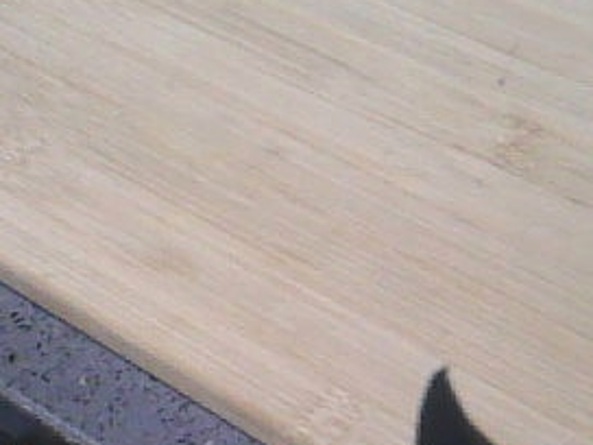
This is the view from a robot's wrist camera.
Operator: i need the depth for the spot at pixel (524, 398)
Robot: 29.0 cm
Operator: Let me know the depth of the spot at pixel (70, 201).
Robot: 32.6 cm
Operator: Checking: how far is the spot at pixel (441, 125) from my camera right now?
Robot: 34.4 cm
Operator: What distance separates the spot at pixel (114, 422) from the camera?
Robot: 30.1 cm
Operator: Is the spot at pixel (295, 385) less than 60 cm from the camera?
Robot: Yes
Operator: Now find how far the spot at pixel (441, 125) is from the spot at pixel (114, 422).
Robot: 13.7 cm
